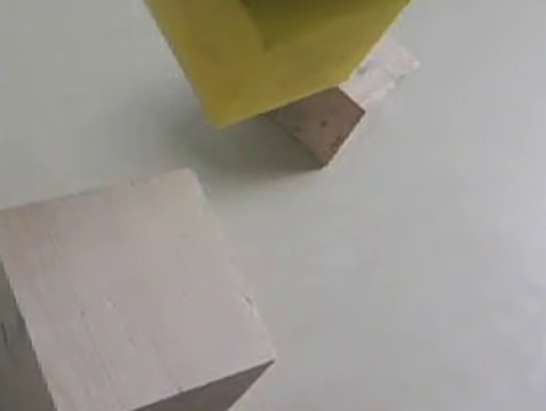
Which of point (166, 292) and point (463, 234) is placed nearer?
point (166, 292)

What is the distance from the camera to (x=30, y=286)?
32.2 cm

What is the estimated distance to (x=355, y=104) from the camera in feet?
1.495

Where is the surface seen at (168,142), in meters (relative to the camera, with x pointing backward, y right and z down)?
(-0.468, -0.050, -0.030)

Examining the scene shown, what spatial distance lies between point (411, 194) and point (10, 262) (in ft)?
0.791

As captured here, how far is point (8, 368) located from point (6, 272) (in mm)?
45

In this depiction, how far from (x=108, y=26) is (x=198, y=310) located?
0.206 meters

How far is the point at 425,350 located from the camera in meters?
0.459

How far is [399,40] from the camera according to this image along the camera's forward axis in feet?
1.835

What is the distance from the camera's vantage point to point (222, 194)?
0.463 m

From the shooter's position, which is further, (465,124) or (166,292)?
(465,124)

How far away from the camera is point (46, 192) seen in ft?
1.414

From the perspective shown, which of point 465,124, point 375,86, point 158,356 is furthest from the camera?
point 465,124

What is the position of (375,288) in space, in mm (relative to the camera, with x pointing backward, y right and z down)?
(-467, 49, 39)

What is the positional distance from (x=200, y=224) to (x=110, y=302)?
0.048 m

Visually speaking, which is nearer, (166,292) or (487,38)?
(166,292)

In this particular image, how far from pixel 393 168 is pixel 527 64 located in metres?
0.132

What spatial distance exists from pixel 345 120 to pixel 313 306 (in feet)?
0.293

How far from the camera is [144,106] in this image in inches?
18.65

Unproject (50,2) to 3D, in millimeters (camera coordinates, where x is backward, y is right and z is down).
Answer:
(-487, -110, -100)

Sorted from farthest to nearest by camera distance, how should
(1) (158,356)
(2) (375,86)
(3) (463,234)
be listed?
1. (3) (463,234)
2. (2) (375,86)
3. (1) (158,356)

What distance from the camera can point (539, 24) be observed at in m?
0.609

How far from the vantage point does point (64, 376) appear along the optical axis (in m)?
0.309
